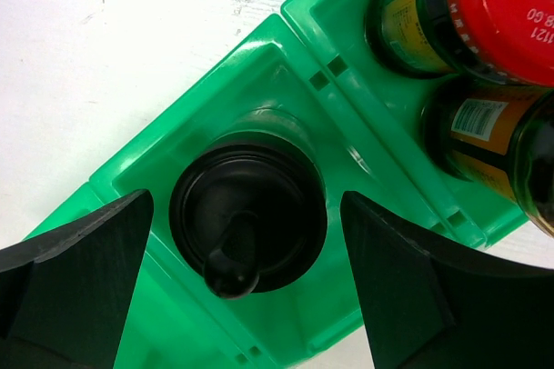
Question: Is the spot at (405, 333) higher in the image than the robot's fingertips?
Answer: No.

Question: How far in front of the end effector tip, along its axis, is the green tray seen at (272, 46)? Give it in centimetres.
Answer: About 5.2 centimetres along the axis.

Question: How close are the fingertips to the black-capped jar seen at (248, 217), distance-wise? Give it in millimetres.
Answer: About 29 millimetres straight-line.

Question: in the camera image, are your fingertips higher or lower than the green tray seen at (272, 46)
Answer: The fingertips are lower in the camera image.

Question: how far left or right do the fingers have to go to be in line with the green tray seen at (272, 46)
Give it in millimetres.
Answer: About 11 millimetres right.

